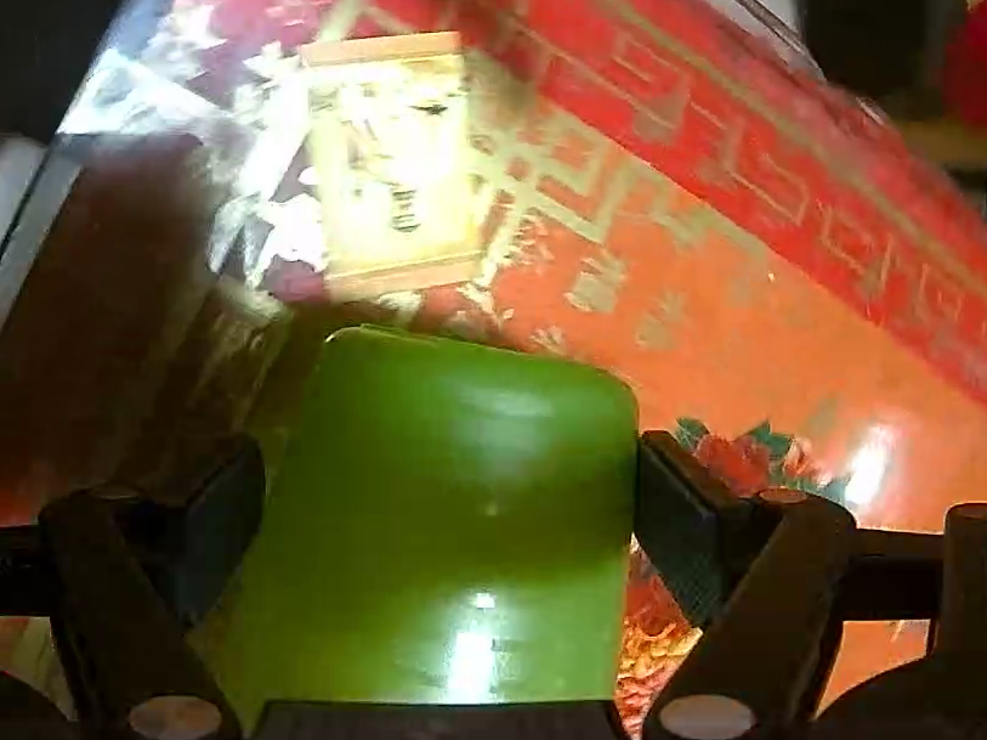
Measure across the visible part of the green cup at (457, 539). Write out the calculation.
Real size ≈ 5.2 cm
Edges: (261, 520), (627, 557)
Apparent size = √((627 − 261)² + (557 − 520)²) = 368 px
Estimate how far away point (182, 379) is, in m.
0.153
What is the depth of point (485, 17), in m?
0.170
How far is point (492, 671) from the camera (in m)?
0.112
